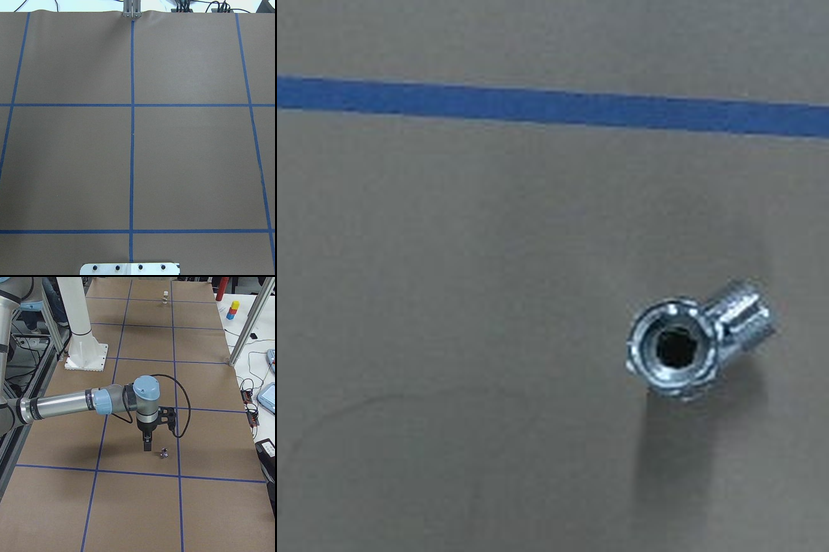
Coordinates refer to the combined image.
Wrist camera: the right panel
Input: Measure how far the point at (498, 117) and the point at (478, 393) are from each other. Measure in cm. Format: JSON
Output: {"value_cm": 9}
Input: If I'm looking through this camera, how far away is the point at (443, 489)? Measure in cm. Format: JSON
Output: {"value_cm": 37}
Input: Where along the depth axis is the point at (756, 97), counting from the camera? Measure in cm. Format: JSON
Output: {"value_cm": 37}
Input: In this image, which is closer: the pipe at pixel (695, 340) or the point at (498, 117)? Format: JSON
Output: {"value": "pipe at pixel (695, 340)"}
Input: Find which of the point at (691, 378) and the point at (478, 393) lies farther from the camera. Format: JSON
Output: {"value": "point at (478, 393)"}
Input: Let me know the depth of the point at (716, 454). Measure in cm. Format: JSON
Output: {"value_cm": 36}
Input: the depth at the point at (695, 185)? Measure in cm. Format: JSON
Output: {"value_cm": 37}
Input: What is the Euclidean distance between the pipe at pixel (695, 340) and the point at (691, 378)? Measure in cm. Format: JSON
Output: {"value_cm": 1}
